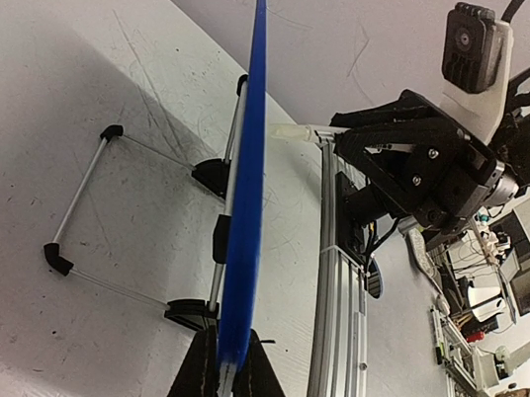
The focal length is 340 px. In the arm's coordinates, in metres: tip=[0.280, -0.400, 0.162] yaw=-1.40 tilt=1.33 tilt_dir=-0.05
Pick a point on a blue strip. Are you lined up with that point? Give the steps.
Blue strip: pixel (244, 235)
Going straight down, the gripper lands at: (70, 375)
Gap right in the image ≈ -0.028 m, ignoring height (the point only appears right of the landing spot because of the viewpoint)
Gap up in the image ≈ 0.008 m
Image right, in the arm's axes = (cos(yaw), sin(yaw)) = (cos(-1.40), sin(-1.40)) = (0.170, -0.985)
Image up, in the arm's axes = (-sin(yaw), cos(yaw)) = (0.985, 0.170)
Move = gap right × image right + gap up × image up = -0.028 × (0.170, -0.985) + 0.008 × (0.985, 0.170) = (0.003, 0.029) m
Target = tip + move = (0.280, -0.400) + (0.003, 0.029) = (0.283, -0.371) m
Distance to move = √(0.003² + 0.029²) = 0.029 m
Lined up (within 0.02 m)? 0.029 ≥ 0.02, so no
